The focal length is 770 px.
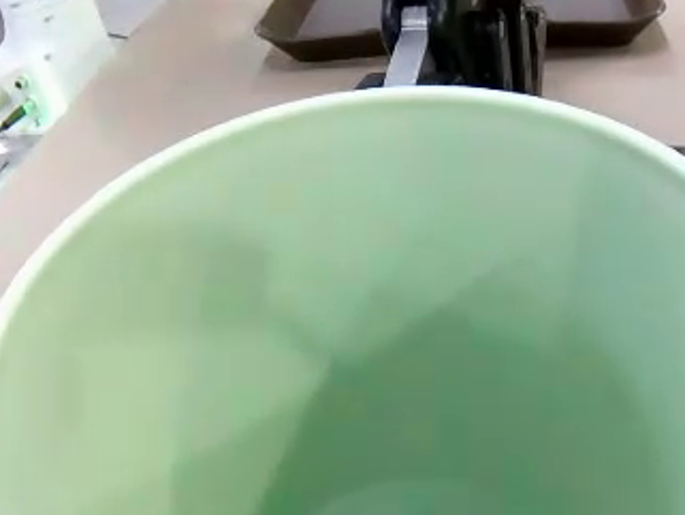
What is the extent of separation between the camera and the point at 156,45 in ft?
2.08

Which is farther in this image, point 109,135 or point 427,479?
point 109,135

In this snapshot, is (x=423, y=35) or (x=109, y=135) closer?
(x=423, y=35)

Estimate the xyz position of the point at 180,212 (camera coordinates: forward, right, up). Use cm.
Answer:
(11.3, -2.4, 0.7)

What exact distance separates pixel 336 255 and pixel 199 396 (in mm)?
31

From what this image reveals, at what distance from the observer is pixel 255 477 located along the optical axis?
0.435 feet

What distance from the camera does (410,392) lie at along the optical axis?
13.7cm

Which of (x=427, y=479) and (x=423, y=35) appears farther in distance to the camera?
(x=423, y=35)

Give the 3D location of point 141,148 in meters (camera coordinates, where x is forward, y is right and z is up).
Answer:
(0.481, -0.127, 0.071)

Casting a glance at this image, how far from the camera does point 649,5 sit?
1.615ft

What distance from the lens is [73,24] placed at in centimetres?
83.6

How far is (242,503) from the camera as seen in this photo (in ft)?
0.43

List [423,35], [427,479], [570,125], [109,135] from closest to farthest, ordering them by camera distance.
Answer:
[570,125], [427,479], [423,35], [109,135]

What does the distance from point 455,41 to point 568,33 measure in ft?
1.01

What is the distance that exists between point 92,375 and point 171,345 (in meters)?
0.02

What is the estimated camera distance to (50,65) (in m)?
0.84

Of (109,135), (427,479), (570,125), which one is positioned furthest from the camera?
(109,135)

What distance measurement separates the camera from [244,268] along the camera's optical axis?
0.12 metres

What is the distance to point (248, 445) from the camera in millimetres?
130

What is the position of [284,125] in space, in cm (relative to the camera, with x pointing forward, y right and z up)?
(11.7, -0.9, 2.0)

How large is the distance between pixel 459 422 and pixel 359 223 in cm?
4.3

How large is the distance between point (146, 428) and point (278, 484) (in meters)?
0.04

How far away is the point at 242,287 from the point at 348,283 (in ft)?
0.06
